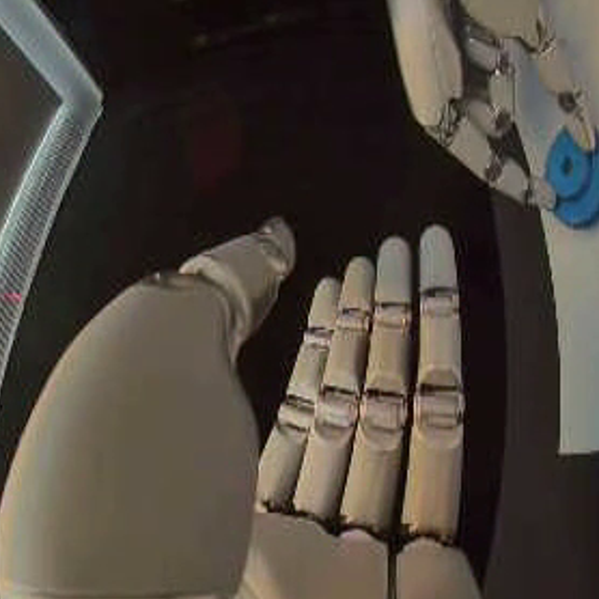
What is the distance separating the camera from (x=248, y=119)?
0.98 meters

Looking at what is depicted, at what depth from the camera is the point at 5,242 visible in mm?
872

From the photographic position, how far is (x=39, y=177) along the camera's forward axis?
3.346 feet

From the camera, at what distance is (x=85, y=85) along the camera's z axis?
3.745 feet

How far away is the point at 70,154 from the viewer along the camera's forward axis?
1.16 meters

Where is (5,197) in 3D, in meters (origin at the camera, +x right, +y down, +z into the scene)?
(-1.352, -0.455, 0.873)

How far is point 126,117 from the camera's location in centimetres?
121.3

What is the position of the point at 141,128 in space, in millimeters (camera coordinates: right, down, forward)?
(-699, -668, 1137)

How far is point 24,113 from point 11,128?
0.10 metres

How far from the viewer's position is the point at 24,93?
2.854 ft

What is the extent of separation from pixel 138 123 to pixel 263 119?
2.222 ft

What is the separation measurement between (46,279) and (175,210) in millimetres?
729

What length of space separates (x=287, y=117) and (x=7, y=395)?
1494 mm

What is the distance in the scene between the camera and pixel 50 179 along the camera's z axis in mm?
1071

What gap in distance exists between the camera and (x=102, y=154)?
3.800 feet

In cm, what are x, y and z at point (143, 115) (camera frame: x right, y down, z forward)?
(-71.3, -74.6, 117.3)
